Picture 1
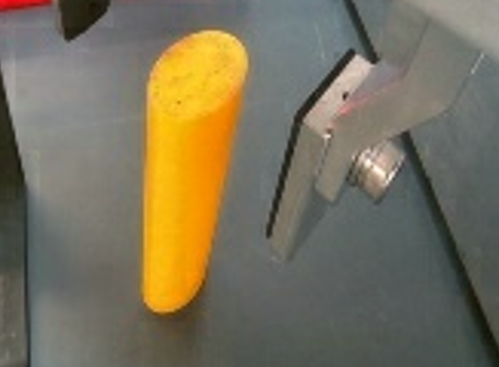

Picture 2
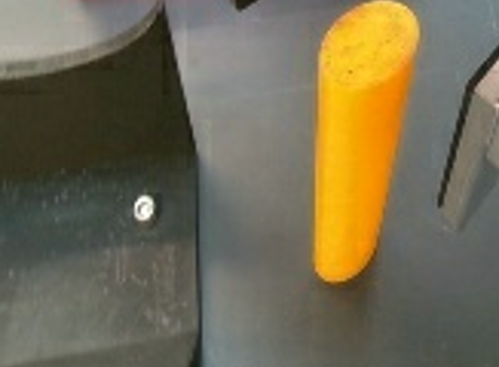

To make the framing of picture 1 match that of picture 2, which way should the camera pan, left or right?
Left
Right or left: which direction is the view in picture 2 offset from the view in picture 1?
Left
